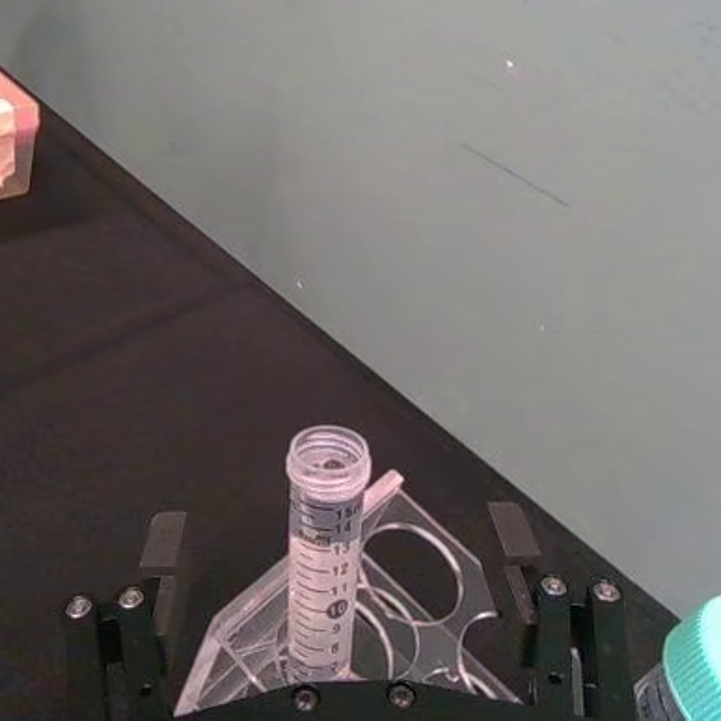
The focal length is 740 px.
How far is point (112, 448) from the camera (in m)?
0.292
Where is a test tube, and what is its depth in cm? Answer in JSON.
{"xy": [325, 543], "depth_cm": 16.2}
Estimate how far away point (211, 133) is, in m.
0.933
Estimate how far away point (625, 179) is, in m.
0.620
